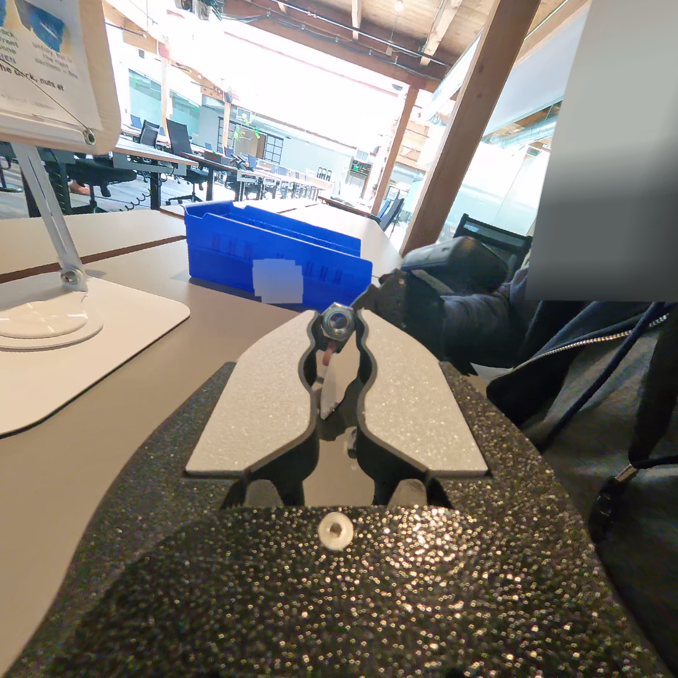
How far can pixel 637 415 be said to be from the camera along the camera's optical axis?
0.21m

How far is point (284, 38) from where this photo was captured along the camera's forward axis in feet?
16.06

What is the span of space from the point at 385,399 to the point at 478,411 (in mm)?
25

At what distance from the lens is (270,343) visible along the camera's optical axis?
0.334 ft

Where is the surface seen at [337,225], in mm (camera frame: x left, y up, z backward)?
(11, 667, -1666)

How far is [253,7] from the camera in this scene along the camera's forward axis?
471.5cm

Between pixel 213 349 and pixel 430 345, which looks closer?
pixel 430 345

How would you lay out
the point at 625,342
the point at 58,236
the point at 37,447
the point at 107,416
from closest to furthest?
the point at 37,447, the point at 107,416, the point at 625,342, the point at 58,236

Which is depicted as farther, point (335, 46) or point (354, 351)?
point (335, 46)

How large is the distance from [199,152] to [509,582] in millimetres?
5827

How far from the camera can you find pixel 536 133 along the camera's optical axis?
3.86 meters

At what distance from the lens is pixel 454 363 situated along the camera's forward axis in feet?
1.46

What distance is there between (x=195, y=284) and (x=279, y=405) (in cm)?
41.8

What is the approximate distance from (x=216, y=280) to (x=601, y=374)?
1.598ft

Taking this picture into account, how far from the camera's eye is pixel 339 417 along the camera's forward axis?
26.9 centimetres

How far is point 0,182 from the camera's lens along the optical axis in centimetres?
290.6

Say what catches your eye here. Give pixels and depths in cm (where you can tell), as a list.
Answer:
- blue bin [271, 253]
- nut [337, 324]: 14.2 cm
- table [110, 422]: 19.9 cm

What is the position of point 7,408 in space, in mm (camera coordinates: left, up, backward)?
(212, -45, -182)
